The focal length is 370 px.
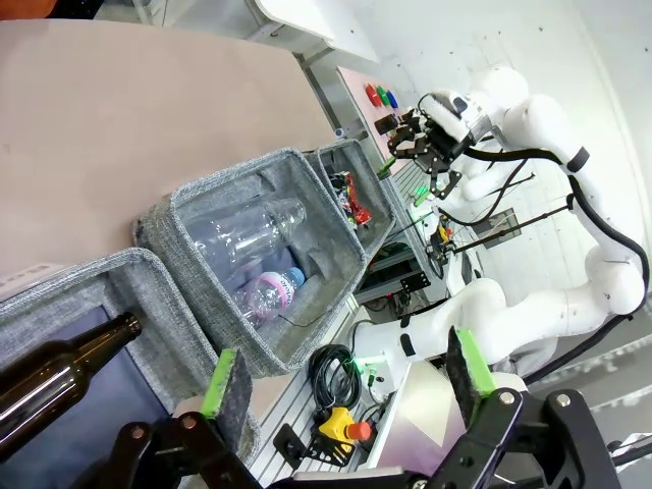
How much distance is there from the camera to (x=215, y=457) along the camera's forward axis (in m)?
0.08

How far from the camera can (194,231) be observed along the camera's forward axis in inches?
16.95

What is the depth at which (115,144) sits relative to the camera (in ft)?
1.24

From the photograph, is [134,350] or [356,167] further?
[356,167]

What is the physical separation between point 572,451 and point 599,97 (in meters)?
3.58

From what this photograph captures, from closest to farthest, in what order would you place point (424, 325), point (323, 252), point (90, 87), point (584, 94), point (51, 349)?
point (51, 349) → point (90, 87) → point (323, 252) → point (424, 325) → point (584, 94)

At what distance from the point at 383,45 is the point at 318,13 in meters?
1.77

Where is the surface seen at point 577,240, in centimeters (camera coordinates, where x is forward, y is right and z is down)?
(287.5, 232.1, -8.8)

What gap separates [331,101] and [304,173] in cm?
305.5

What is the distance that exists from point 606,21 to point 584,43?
0.35 m

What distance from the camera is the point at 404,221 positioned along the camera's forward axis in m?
1.85

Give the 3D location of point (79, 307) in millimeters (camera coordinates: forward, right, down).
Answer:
(284, -227, 52)

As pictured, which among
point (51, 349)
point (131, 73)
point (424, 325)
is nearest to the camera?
point (51, 349)

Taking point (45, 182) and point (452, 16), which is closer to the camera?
point (45, 182)

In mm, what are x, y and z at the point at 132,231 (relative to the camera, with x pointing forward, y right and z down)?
(368, -213, -21)

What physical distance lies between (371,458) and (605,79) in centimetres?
343.3

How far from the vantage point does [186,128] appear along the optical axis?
0.49 m

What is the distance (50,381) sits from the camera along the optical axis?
0.20 metres

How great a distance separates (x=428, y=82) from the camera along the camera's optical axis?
9.573ft

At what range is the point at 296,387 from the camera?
28.05 inches

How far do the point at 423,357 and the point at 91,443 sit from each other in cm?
74.1

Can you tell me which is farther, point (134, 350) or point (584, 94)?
point (584, 94)

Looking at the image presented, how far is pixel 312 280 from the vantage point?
0.60m
